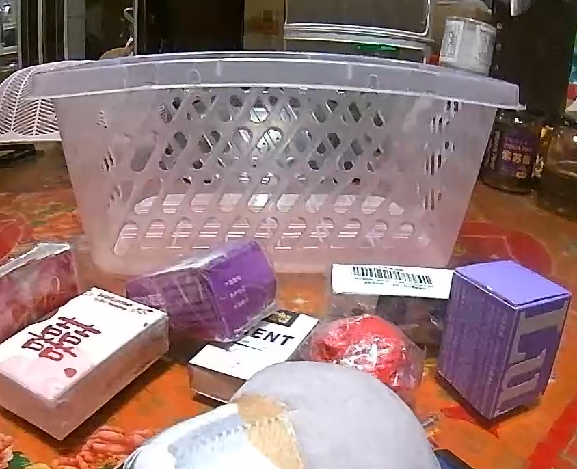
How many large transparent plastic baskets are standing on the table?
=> There is one large transparent plastic basket on the table.
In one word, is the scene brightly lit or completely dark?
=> Bright
What's the depth to the barcode label at (x=392, y=276) in cm?
=> 23.9 cm.
From this vantage point, how far off is the flat black-and-white box at (x=254, y=346) in cm?
=> 21.3 cm.
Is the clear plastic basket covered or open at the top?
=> The clear plastic basket is open at the top.
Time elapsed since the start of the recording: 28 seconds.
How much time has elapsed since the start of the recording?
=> A total of 28 seconds has elapsed since the start of the recording.
